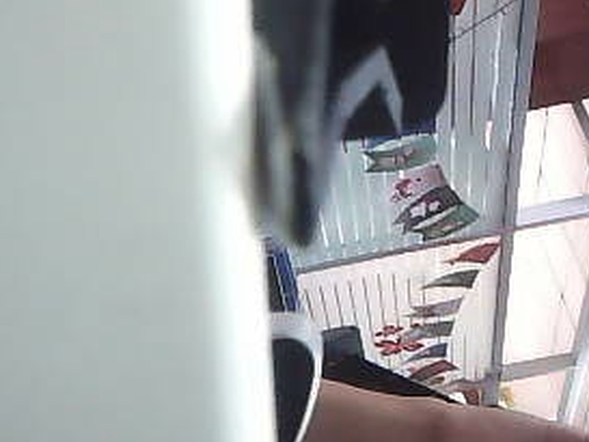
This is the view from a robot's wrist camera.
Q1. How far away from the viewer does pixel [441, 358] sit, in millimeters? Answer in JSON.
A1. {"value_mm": 3568}

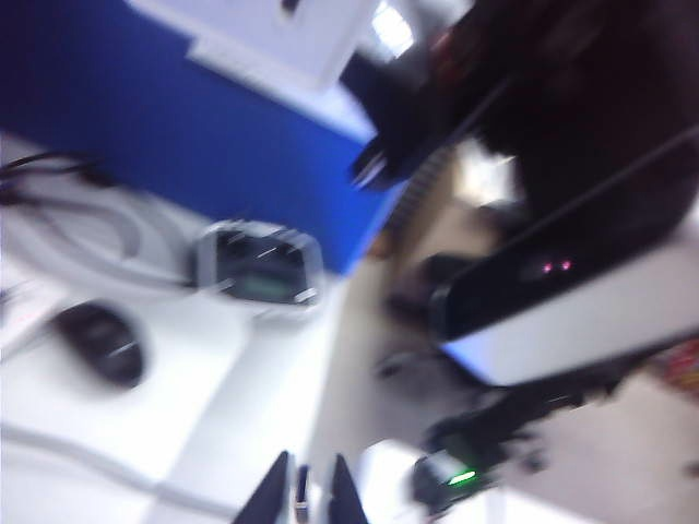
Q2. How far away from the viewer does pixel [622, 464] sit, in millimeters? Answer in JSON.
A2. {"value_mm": 1712}

